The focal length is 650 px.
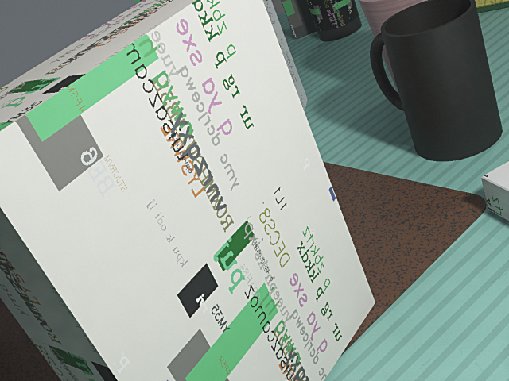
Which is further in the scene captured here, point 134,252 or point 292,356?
point 292,356

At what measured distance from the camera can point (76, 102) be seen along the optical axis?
9.02 inches

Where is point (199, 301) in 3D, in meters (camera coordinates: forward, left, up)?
(0.279, 0.024, -0.048)

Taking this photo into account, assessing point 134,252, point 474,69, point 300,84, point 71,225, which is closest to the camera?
point 71,225

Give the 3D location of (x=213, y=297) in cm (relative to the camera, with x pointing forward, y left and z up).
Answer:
(28.5, 1.8, -4.7)

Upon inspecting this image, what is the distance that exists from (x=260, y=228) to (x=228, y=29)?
9.3 cm

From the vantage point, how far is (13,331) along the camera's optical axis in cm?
51.7

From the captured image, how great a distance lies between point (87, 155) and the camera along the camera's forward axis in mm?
233

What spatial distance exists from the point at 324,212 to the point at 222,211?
0.257 feet

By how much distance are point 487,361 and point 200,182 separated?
0.174 meters

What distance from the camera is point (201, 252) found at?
0.913 ft

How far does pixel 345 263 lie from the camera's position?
0.363m

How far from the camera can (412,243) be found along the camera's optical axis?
42.4 centimetres

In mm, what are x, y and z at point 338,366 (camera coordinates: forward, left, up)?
(360, -47, -98)

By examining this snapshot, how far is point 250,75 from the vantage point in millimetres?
296

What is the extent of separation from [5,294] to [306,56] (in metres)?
0.611

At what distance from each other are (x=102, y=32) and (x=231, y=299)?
133 mm

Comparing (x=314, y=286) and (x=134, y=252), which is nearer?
(x=134, y=252)

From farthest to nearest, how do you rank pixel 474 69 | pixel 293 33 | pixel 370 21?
pixel 293 33
pixel 370 21
pixel 474 69

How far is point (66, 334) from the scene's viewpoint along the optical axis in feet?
0.822

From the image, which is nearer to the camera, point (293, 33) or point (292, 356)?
point (292, 356)

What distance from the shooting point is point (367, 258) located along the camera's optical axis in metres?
0.429

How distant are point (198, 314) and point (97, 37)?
12.8cm
